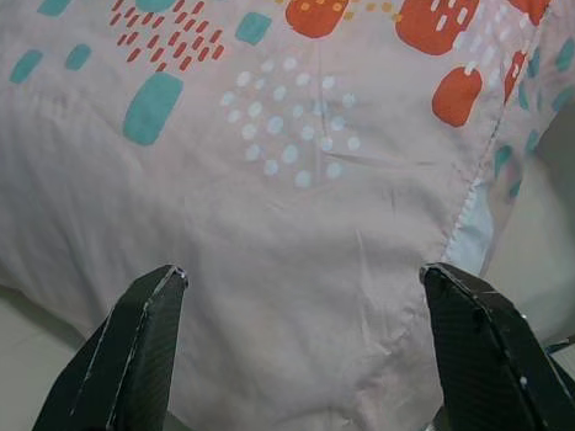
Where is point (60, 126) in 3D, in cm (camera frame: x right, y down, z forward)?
(-11.2, -4.4, 24.5)

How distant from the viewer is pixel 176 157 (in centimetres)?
22.8

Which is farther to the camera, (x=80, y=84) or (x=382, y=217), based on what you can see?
(x=80, y=84)

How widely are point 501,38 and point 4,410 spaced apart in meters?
0.342

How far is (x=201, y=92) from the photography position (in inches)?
9.25

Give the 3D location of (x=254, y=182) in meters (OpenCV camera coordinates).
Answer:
(-0.015, -0.014, 0.222)

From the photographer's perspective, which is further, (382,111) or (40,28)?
(40,28)

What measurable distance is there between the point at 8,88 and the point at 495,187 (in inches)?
10.04

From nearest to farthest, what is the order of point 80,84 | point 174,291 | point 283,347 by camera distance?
point 174,291
point 283,347
point 80,84

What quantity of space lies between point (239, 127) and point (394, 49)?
0.079m

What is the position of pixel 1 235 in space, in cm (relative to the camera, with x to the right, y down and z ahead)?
(-15.5, 1.1, 26.5)

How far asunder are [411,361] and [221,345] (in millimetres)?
84

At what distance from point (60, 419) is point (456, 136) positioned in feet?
0.669

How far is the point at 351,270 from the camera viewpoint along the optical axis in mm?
216

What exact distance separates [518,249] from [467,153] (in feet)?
0.349

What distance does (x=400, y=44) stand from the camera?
23.4 cm

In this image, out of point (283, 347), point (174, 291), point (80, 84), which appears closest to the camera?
point (174, 291)

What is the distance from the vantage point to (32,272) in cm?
26.7

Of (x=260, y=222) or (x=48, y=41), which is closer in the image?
(x=260, y=222)

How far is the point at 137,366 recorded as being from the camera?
0.249 ft

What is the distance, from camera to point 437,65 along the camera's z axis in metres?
0.232

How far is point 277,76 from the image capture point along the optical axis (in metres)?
0.233

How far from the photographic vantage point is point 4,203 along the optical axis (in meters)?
0.258
